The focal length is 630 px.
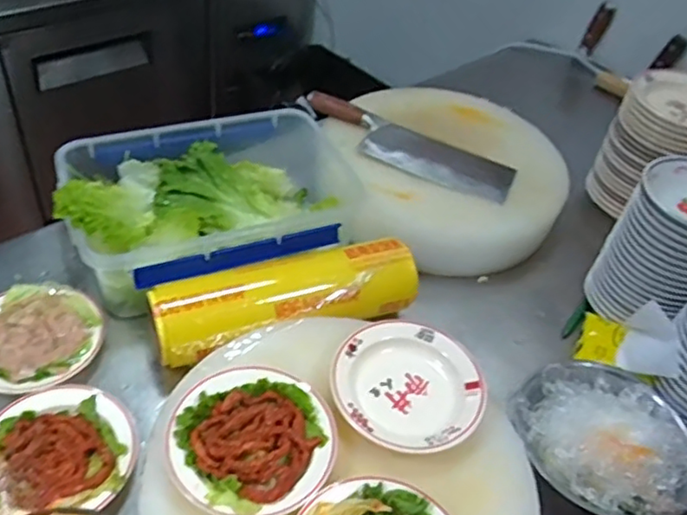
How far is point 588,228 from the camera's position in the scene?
3.837 ft

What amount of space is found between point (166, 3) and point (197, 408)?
1.465 metres

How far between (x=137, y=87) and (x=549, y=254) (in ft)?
4.765

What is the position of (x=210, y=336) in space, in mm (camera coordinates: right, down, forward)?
(-149, 88, 689)

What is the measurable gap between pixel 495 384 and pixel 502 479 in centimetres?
22.1

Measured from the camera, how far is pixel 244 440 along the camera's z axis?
57.2cm

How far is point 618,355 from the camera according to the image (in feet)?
2.554

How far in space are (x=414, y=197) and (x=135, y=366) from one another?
0.460m

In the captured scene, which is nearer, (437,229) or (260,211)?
(260,211)

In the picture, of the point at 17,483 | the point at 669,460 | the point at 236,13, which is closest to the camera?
the point at 17,483

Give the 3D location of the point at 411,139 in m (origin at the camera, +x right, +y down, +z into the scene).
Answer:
(0.108, -0.187, 1.012)

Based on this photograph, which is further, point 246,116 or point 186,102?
point 186,102

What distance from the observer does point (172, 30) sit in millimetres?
1805

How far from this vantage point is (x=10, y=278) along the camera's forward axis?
802mm

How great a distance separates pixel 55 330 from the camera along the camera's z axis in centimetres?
71.7

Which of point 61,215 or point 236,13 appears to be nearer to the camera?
point 61,215

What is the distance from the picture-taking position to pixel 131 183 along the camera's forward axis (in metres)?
0.842

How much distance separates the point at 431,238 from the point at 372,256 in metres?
0.177

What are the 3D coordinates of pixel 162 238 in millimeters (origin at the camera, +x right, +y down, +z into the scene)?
(-222, -23, 759)

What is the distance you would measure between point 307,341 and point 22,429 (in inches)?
12.36

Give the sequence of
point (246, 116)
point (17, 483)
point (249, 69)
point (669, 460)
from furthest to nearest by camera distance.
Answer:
point (249, 69) → point (246, 116) → point (669, 460) → point (17, 483)

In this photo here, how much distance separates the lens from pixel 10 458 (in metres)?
0.601

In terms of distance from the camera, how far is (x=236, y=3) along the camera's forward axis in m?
1.698
